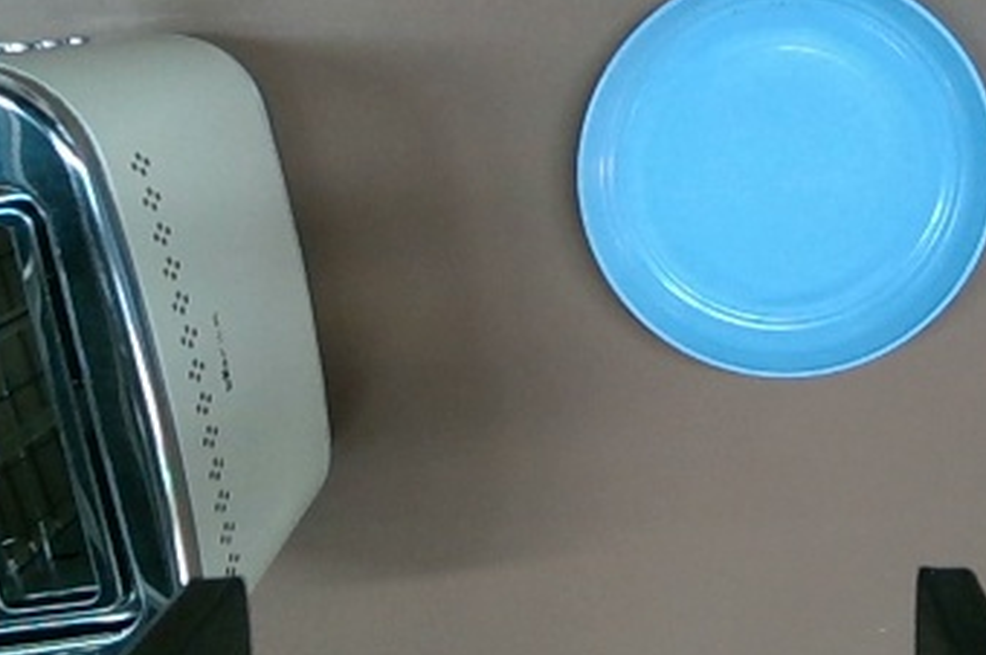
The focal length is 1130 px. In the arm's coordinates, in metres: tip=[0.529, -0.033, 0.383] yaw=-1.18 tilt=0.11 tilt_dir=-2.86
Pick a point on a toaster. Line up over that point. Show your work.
Toaster: pixel (62, 213)
Spot straight below the gripper: (649, 145)
Offset right in the image ~ -0.191 m
Offset up in the image ~ 0.011 m (as if seen from straight overhead; perspective puts the point's pixel below the landing spot)
Image right, in the arm's axes = (cos(yaw), sin(yaw)) = (cos(-1.18), sin(-1.18)) = (0.381, -0.925)
Image up, in the arm's axes = (-sin(yaw), cos(yaw)) = (0.925, 0.381)
Move = offset right * image right + offset up * image up = -0.191 * (0.381, -0.925) + 0.011 * (0.925, 0.381) = (-0.063, 0.181) m
New position = tip + move = (0.529, -0.033) + (-0.063, 0.181) = (0.466, 0.148) m
Length of the move = sqrt((-0.063)**2 + 0.181**2) = 0.192 m
Lined up to begin with (within 0.02 m)? 0.192 >= 0.02, so no
